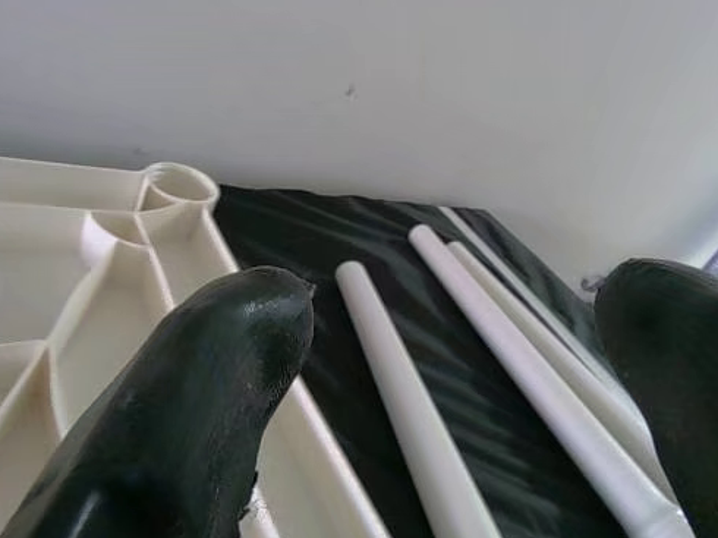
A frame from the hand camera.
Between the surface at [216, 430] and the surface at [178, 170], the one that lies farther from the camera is the surface at [178, 170].
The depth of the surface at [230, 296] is 3 in.
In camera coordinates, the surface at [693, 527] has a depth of 3 in.
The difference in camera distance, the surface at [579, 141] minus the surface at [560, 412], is 15 in.
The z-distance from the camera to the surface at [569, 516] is 17 in.
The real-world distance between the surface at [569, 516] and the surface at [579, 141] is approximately 24 in.
